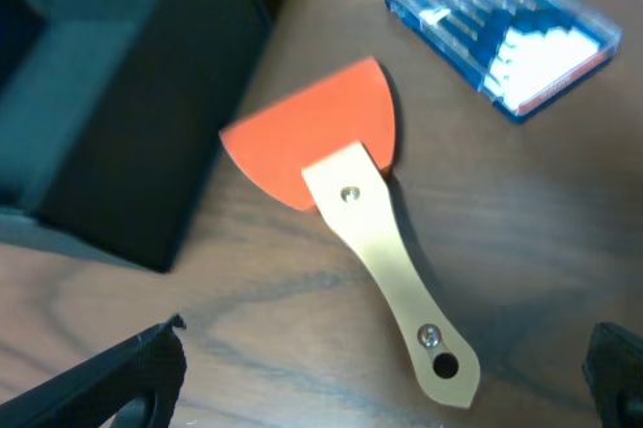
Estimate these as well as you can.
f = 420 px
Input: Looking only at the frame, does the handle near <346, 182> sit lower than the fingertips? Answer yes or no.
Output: No.
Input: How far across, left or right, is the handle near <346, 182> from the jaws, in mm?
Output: Left: 18 mm.
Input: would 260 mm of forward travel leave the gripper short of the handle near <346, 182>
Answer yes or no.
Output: No.
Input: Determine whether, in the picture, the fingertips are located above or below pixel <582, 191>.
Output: Below.
